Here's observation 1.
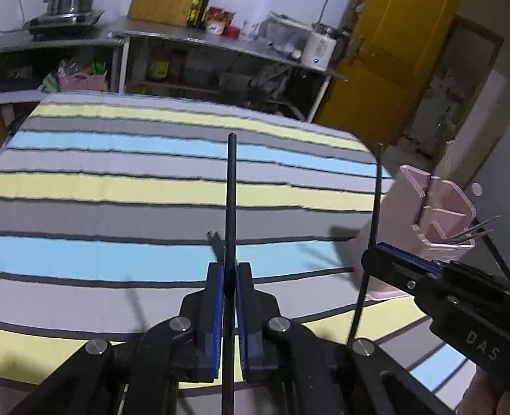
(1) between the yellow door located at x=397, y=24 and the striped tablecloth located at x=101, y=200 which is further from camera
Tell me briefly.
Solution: It's the yellow door.
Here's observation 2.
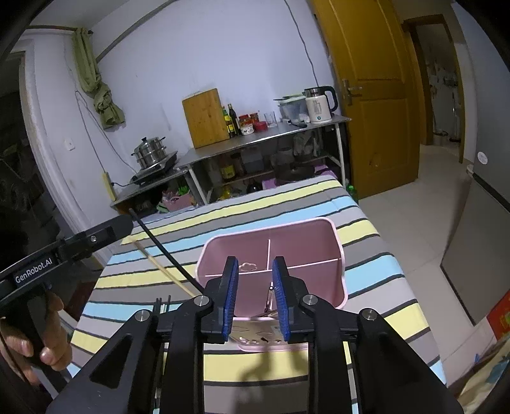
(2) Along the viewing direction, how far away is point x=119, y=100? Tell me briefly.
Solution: Close to 1.252 meters.
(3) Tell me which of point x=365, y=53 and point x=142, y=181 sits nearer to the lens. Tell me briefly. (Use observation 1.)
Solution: Point x=142, y=181 is nearer.
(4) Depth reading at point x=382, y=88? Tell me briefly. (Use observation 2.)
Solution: Approximately 1.005 meters.
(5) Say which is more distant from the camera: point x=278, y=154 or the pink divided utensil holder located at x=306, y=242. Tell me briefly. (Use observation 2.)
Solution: Point x=278, y=154 is further away.
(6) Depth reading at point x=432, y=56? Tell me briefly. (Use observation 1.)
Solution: That's 1.444 meters.
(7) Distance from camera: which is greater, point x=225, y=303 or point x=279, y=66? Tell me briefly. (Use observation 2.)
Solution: Farther: point x=279, y=66
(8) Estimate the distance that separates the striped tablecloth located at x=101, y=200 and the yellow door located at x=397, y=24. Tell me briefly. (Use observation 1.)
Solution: Estimated: 1.790 meters.
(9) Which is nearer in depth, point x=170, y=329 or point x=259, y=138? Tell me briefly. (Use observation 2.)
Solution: Should be point x=170, y=329.
